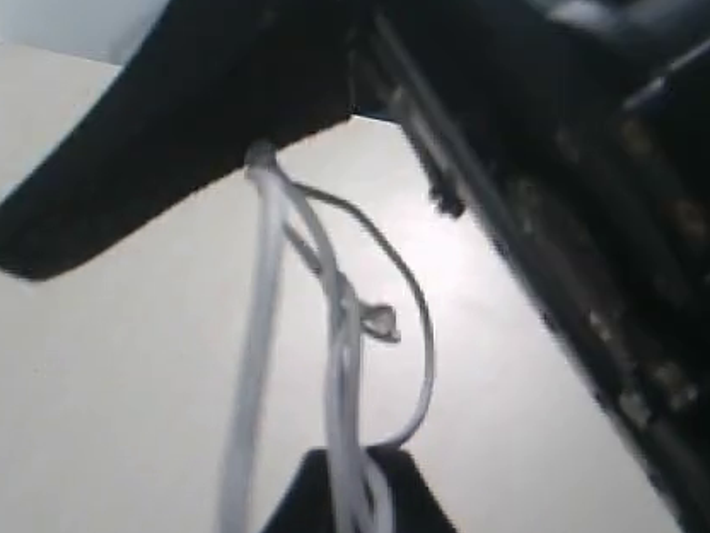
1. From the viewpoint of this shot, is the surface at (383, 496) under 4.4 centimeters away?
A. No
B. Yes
A.
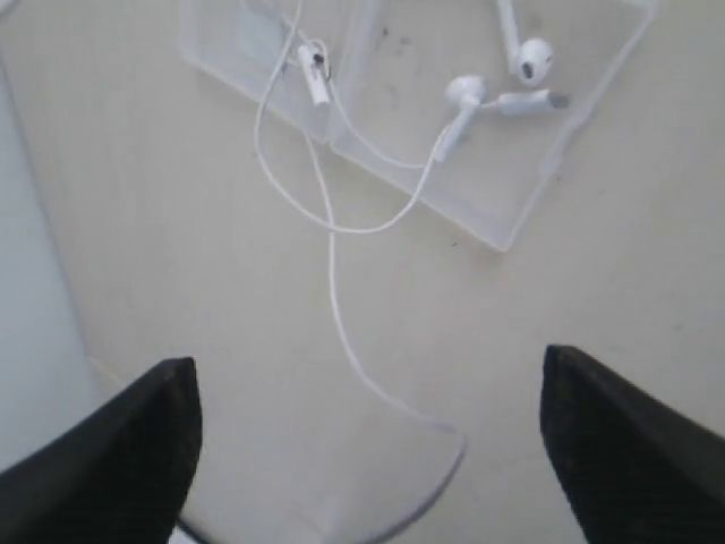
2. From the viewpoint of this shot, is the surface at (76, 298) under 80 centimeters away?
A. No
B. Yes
B.
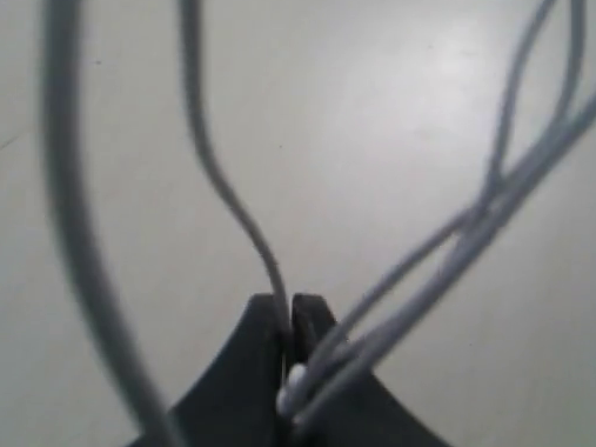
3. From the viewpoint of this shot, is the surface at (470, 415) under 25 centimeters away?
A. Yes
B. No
B.
